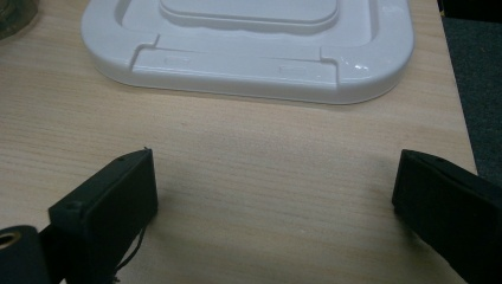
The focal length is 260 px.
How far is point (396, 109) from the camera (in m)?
0.12
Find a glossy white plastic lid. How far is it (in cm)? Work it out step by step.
Pixel: (314, 50)
Edge pixels: (90, 52), (411, 52)
Size in the image = 411 - 90 = 321 px
Real size ≈ 14.9 cm
Distance from the camera = focal length · real size / size in the image = 260 · 14.9 / 321 = 12.1 cm
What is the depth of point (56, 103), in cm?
12.2
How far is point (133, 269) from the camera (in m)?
0.09
